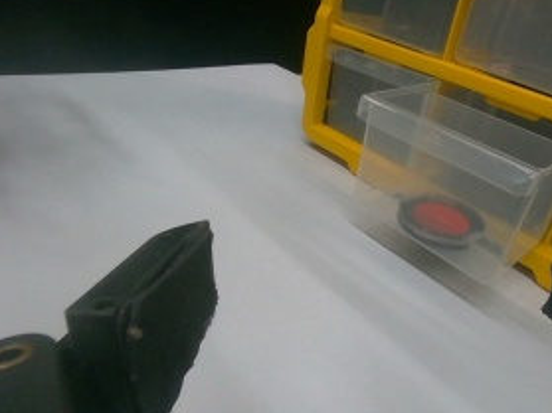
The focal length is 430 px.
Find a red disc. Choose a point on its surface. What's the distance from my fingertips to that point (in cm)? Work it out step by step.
Where the fingertips would meet: at (373, 247), depth ≈ 11.2 cm
Red disc: at (438, 216), depth ≈ 26.3 cm
Forward = object depth - fingertip depth = 26.3 - 11.2 = 15.1 cm
Right of the fingertips ≈ 5.1 cm
Down from the fingertips ≈ -1.0 cm
Straight-line distance = √(forward² + right² + down²) = √(15.1² + 5.1² + (-1.0)²) = 16.0 cm
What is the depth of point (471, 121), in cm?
29.7
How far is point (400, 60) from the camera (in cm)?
34.1
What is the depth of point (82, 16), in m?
0.499
